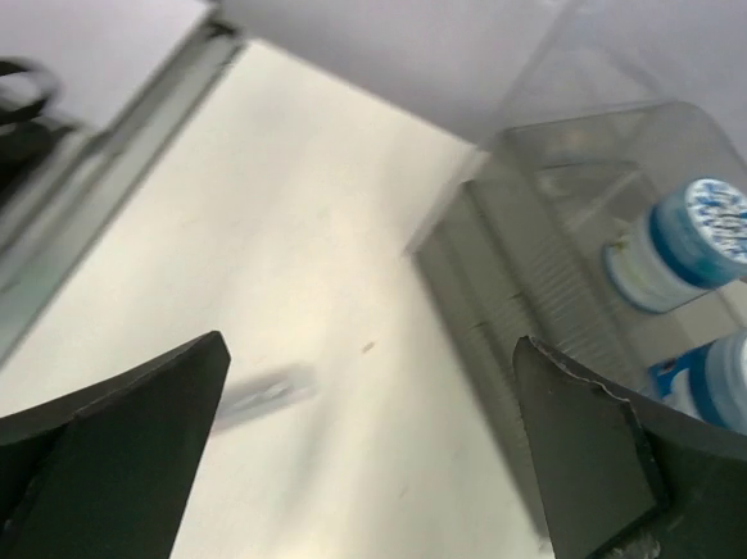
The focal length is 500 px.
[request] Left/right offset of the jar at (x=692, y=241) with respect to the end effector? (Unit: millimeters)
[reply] right: 174 millimeters
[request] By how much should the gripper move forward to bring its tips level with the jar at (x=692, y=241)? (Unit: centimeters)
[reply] 11.8 centimeters
